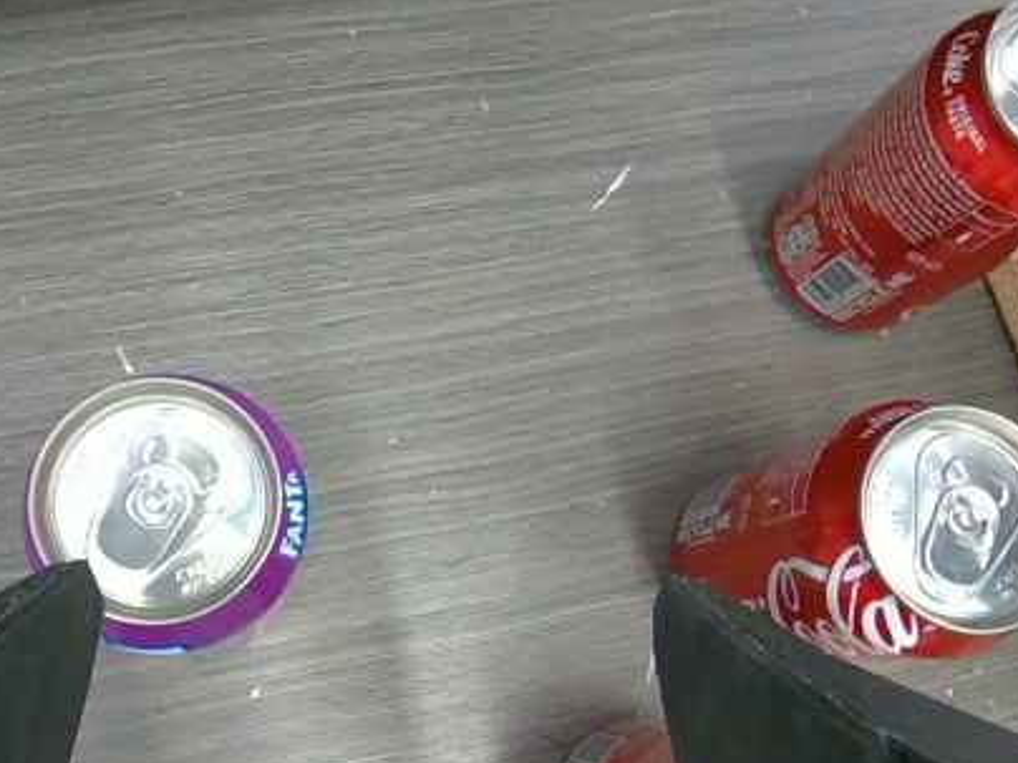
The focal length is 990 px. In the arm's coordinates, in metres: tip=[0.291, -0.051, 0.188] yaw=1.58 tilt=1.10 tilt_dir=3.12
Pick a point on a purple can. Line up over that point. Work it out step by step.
Purple can: pixel (167, 512)
Spot straight below the gripper: (333, 645)
Error right in the picture ≈ -0.040 m
Error up in the picture ≈ 0.021 m
Picture right, in the arm's axes = (cos(yaw), sin(yaw)) = (cos(1.58), sin(1.58)) = (-0.009, 1.000)
Picture up, in the arm's axes = (-sin(yaw), cos(yaw)) = (-1.000, -0.009)
Move = error right * picture right + error up * picture up = -0.040 * (-0.009, 1.000) + 0.021 * (-1.000, -0.009) = (-0.021, -0.040) m
Target = tip + move = (0.291, -0.051) + (-0.021, -0.040) = (0.270, -0.091) m
Distance to move = sqrt((-0.021)^2 + (-0.040)^2) = 0.045 m
Already lined up (within 0.02 m)? 0.045 >= 0.02, so no
